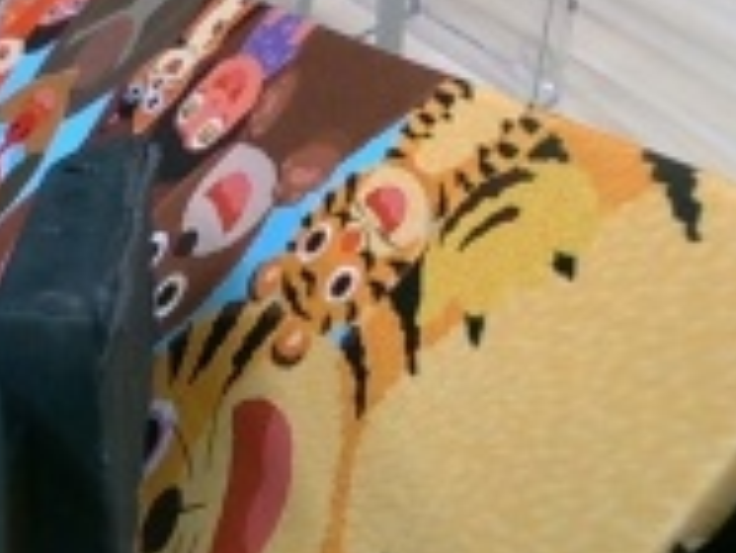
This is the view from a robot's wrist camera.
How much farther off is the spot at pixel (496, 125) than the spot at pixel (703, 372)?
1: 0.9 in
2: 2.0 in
1
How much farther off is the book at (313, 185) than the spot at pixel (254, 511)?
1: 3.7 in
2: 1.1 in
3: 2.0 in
2
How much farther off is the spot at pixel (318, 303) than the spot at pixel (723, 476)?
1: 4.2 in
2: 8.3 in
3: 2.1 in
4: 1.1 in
4
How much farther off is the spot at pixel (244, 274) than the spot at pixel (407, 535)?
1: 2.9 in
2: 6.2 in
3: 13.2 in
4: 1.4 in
4
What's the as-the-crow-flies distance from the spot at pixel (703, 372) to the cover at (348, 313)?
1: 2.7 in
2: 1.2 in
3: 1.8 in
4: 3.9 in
2
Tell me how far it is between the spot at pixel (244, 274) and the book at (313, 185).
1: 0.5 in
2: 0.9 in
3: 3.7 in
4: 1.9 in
1
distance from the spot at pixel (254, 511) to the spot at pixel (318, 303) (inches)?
0.8 in
